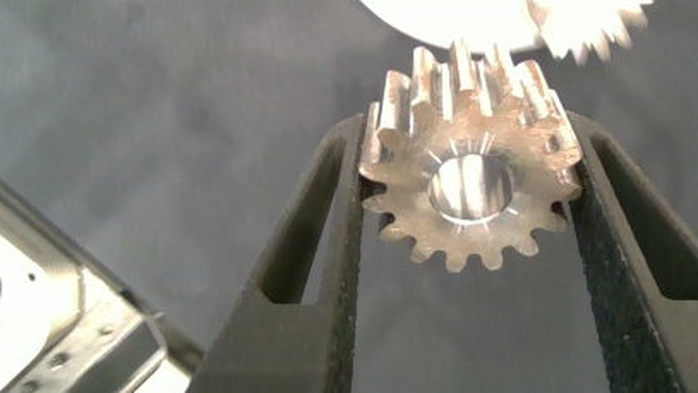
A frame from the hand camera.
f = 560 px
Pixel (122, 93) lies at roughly 10.3in from the camera.
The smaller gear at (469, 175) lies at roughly 4.2in from the camera.
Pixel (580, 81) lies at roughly 8.4in from the camera.
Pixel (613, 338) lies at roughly 3.4in from the camera.
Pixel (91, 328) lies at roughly 16.4in from the camera.
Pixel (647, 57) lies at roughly 8.0in from the camera.
